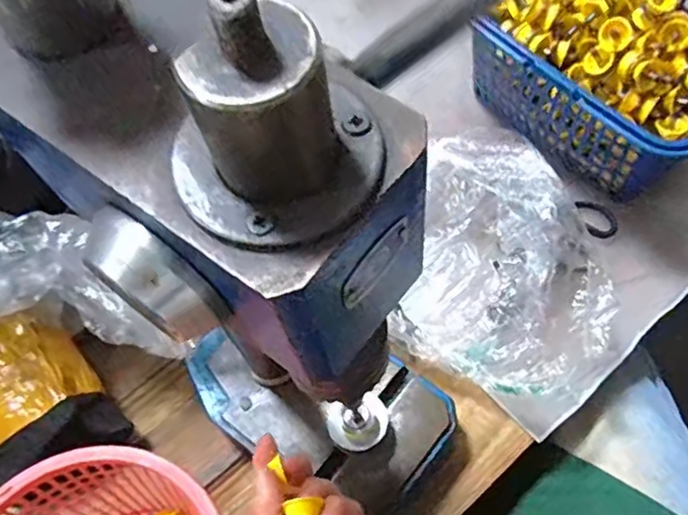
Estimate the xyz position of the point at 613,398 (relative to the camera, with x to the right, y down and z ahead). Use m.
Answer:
(0.236, 0.123, 0.519)

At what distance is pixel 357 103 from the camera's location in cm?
17.7

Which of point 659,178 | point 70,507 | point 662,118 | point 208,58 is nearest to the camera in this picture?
point 208,58

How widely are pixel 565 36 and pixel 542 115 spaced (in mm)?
64

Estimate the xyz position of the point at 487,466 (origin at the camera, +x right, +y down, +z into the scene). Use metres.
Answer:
(0.114, 0.165, 0.473)

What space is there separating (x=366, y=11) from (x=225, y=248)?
1.964ft

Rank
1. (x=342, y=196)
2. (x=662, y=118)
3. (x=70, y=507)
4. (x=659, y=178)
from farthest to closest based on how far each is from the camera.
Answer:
(x=659, y=178), (x=662, y=118), (x=70, y=507), (x=342, y=196)

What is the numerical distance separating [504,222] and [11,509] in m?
0.404

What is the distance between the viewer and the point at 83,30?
19.4cm

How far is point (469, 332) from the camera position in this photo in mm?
520

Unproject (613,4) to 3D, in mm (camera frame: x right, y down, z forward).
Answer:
(212, -195, 493)

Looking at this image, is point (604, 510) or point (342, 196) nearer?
point (342, 196)

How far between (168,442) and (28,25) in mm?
399

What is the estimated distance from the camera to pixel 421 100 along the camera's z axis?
63.4cm

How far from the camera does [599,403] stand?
515 millimetres

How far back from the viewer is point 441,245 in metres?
0.552

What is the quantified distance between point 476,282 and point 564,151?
0.142 metres

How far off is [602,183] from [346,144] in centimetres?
44.8

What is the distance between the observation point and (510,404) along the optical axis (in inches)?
19.85

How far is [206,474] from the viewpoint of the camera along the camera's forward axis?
51.8 cm

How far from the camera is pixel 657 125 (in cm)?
49.5

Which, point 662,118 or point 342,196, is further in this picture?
point 662,118

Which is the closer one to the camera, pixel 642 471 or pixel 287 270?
pixel 287 270
